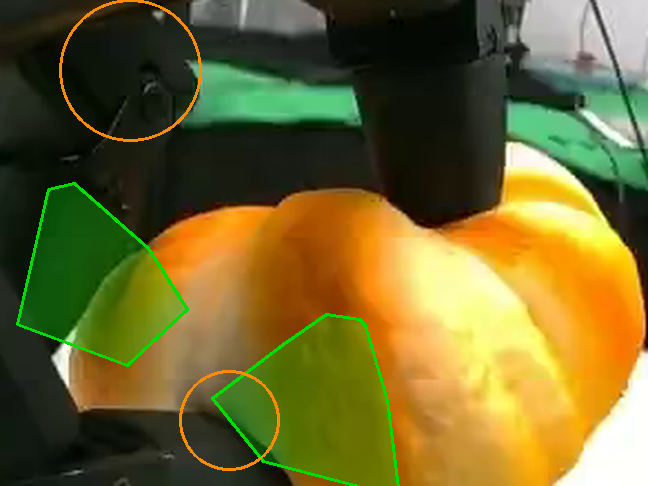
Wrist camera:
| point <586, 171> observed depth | 81 centimetres |
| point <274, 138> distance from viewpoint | 80 centimetres |
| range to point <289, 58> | 110 centimetres |
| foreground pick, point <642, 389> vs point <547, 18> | Point <642, 389> |
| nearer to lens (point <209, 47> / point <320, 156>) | Point <320, 156> |
